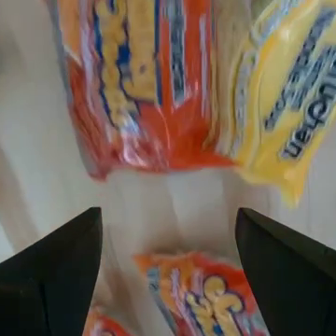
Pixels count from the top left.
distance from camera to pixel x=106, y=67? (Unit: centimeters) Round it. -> 17 cm
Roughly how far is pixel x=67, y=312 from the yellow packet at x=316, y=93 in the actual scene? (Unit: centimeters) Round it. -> 17 cm
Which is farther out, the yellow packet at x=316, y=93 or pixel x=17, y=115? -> Pixel x=17, y=115
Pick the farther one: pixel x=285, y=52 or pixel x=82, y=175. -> Pixel x=82, y=175
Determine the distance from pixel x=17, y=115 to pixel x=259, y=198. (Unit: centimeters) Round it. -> 21 cm
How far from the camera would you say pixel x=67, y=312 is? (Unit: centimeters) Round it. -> 7 cm
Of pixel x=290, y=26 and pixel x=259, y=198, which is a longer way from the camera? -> Pixel x=259, y=198
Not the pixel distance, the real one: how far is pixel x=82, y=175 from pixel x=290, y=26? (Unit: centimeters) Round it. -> 19 cm
